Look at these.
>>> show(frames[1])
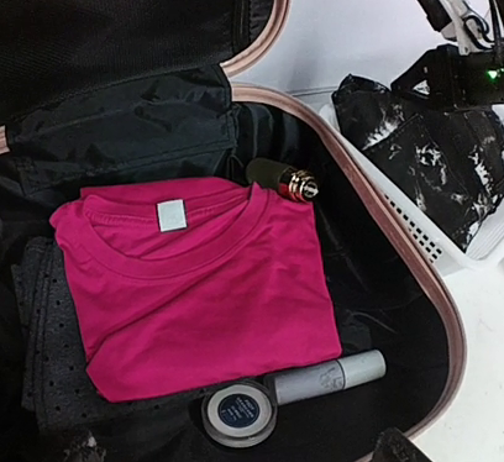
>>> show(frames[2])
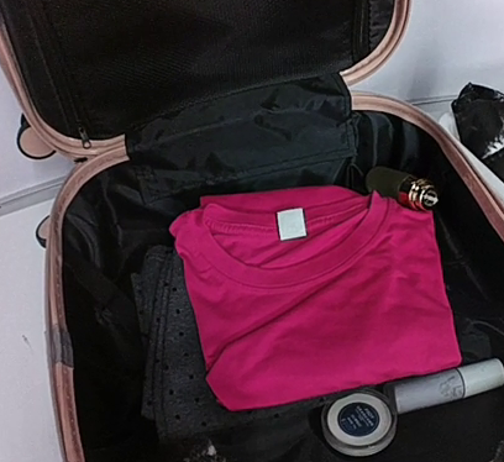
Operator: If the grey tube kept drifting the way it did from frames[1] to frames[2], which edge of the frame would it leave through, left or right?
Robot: right
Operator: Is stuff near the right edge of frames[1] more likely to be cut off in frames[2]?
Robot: yes
